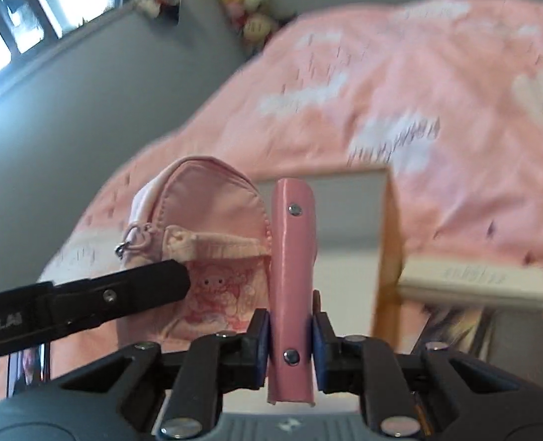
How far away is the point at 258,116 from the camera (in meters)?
0.733

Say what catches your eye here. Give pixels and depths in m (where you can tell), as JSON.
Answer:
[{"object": "white box", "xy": [472, 282], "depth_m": 0.315}, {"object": "pink cloud-print duvet", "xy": [497, 106], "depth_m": 0.450}, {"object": "open cardboard box", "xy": [385, 255], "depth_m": 0.283}, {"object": "pouch", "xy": [204, 245]}]

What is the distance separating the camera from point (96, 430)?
0.052 m

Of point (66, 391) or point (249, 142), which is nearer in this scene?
point (66, 391)

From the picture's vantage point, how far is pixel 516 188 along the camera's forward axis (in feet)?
1.187

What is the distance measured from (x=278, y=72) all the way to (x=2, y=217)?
106.8 centimetres

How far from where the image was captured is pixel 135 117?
155.5 cm

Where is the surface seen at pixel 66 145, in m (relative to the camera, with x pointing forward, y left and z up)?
(1.287, 0.809, 0.297)

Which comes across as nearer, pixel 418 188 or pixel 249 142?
pixel 418 188

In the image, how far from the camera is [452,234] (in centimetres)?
41.1

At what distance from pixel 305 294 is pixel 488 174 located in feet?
1.199

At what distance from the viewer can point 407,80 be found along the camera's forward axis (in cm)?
53.2

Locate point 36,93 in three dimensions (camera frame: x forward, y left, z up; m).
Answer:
(1.150, 0.900, 0.485)

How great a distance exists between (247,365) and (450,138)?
447 mm

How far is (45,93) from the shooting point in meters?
1.182

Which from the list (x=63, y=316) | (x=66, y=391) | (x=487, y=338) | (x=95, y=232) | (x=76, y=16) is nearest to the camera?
(x=66, y=391)

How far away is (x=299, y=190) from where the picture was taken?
0.498 feet

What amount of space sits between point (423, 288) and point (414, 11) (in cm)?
95.0
